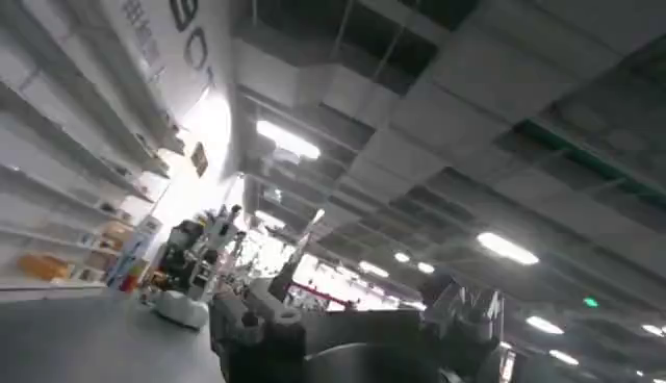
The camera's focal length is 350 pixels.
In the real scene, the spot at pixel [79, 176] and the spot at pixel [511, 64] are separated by 3.75 m, point to point.
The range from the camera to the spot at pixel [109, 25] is 1.98 m.
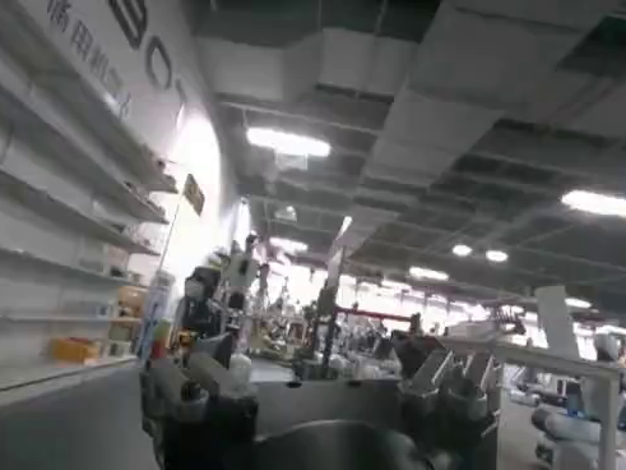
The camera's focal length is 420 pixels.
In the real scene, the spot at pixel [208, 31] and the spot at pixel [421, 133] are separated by 2.65 m, point to point.
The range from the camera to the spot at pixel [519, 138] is 5.19 m.
